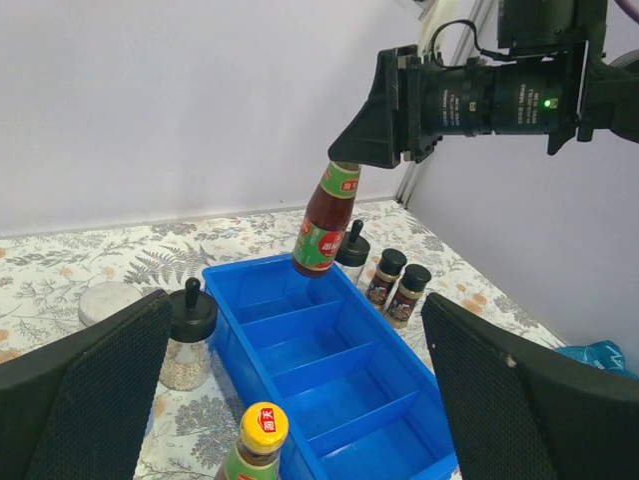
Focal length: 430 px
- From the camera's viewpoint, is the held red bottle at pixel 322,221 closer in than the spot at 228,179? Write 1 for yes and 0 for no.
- 1
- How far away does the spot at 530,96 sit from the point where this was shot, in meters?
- ~0.329 meters
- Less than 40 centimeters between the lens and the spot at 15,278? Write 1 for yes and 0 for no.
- 0
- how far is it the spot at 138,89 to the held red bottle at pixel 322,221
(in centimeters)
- ~36.9 centimeters
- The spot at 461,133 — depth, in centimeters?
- ~37.3 centimeters
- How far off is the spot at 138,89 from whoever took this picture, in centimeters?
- ~63.0 centimeters
